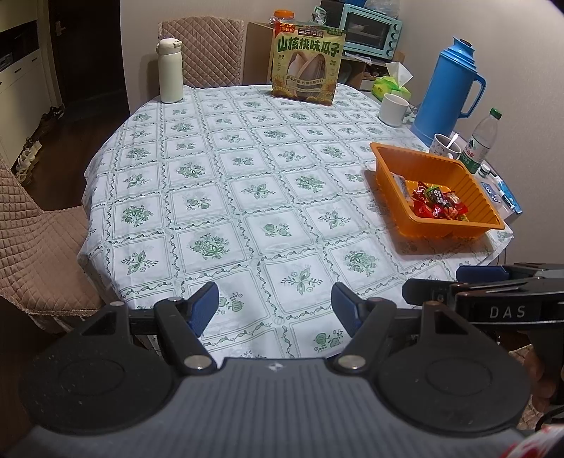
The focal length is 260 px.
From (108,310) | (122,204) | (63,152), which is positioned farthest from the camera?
(63,152)

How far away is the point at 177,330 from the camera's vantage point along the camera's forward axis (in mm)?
74

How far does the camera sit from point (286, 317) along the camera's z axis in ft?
0.982

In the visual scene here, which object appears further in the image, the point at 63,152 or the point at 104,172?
the point at 63,152

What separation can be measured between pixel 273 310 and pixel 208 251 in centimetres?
11.9

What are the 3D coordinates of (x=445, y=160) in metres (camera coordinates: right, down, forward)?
(0.390, -0.144, 0.500)

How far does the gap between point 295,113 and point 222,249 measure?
46.9 cm

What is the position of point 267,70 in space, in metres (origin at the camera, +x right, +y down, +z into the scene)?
(-0.035, -0.743, 1.136)

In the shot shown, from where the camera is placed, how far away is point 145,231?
356 millimetres

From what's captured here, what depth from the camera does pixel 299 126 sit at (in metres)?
0.615

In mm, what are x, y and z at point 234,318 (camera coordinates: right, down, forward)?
(-48, 112, 292)

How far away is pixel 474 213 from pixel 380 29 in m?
1.378

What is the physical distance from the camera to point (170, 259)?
33.2 cm

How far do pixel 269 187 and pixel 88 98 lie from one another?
10.252 feet

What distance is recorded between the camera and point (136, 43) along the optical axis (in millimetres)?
1051

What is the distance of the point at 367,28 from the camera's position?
3.875 ft

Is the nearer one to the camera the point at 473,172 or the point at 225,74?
the point at 473,172

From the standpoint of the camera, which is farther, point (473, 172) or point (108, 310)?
point (473, 172)

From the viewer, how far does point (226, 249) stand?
1.156 ft

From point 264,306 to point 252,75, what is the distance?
1.361m

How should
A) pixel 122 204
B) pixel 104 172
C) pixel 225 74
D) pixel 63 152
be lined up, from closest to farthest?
pixel 122 204 < pixel 104 172 < pixel 225 74 < pixel 63 152

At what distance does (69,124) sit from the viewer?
189.7 cm

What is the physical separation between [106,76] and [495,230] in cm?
335.5
